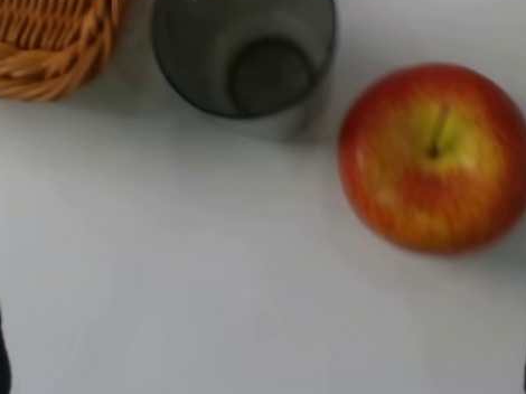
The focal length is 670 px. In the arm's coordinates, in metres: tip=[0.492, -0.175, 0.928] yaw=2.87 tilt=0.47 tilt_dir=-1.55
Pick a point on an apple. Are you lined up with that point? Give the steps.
Apple: at (439, 160)
Where the gripper would land: (311, 219)
Error right in the image: about 0.052 m
Error up in the image: about 0.028 m
Image right, in the arm's axes = (cos(yaw), sin(yaw)) = (cos(2.87), sin(2.87)) = (-0.963, 0.268)
Image up, in the arm's axes = (-sin(yaw), cos(yaw)) = (-0.268, -0.963)
Move = error right * image right + error up * image up = 0.052 * (-0.963, 0.268) + 0.028 * (-0.268, -0.963) = (-0.058, -0.013) m
New position = tip + move = (0.492, -0.175) + (-0.058, -0.013) = (0.434, -0.188) m
Distance to move = sqrt((-0.058)^2 + (-0.013)^2) = 0.059 m
Lined up (within 0.02 m)? 0.059 >= 0.02, so no
